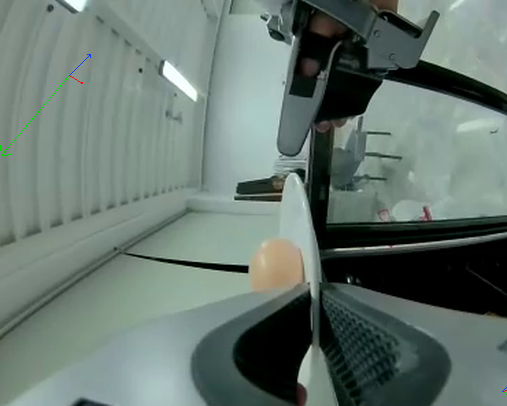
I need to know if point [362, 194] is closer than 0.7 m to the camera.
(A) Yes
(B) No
(A) Yes
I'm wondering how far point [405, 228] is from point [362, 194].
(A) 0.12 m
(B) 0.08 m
(A) 0.12 m
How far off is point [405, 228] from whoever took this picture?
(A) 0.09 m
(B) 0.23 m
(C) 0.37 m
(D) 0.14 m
(C) 0.37 m
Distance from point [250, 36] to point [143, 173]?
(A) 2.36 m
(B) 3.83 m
(B) 3.83 m
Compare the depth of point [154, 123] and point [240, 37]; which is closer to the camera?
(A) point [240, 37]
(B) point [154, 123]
(B) point [154, 123]
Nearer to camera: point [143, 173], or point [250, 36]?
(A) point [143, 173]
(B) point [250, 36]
(A) point [143, 173]
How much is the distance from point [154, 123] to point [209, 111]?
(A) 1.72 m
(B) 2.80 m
(A) 1.72 m
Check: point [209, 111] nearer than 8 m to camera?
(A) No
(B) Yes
(B) Yes
